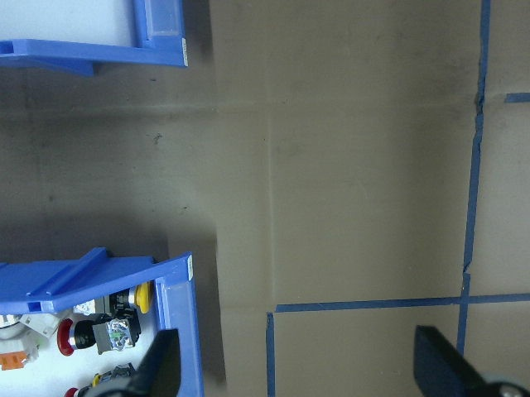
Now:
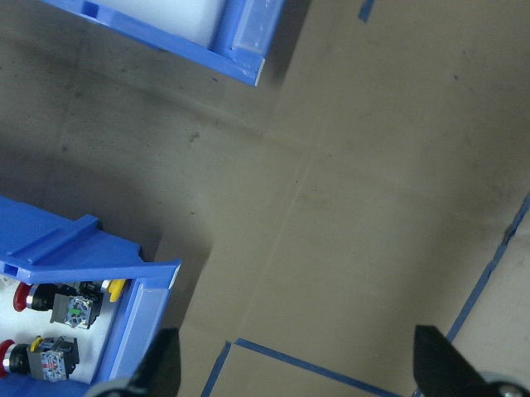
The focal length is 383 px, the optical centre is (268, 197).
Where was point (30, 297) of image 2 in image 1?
[72, 339]
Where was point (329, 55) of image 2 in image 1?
[242, 14]
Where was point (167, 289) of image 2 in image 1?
[188, 281]
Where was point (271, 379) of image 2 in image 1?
[323, 332]
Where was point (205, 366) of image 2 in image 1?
[259, 345]
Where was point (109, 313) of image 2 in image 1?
[150, 327]
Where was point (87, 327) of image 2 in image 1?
[133, 346]
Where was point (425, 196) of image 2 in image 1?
[385, 101]
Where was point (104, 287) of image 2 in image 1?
[132, 302]
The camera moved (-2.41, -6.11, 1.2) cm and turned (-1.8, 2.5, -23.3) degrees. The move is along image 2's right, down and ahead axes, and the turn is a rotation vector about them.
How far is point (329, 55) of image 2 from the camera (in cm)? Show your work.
Match in image 1: (242, 14)
Lens distortion: small
With the camera's turn undone = (242, 14) rotated by (1.8, -2.5, 23.3) degrees = (303, 1)
Disparity in y = 1 − 55 = -54 px
Pixels from centre = 1 − 197 = -196 px
Depth = (focal length × move down − pixels from centre × move ahead) / disparity = (383 × (-6.11) − (-196) × 1.2) / (-54) = (-2340.13 − (-235.2)) / (-54) = -2104.93 / (-54) = 39.0 cm
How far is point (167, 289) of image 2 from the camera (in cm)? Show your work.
Match in image 1: (188, 281)
Lens distortion: small
With the camera's turn undone = (188, 281) rotated by (1.8, -2.5, 23.3) degrees = (147, 228)
Disparity in y = 228 − 289 = -61 px
Pixels from centre = 228 − 197 = 31 px
Depth = (focal length × move down − pixels from centre × move ahead) / disparity = (383 × (-6.11) − 31 × 1.2) / (-61) = (-2340.13 − 37.2) / (-61) = -2377.33 / (-61) = 39.0 cm
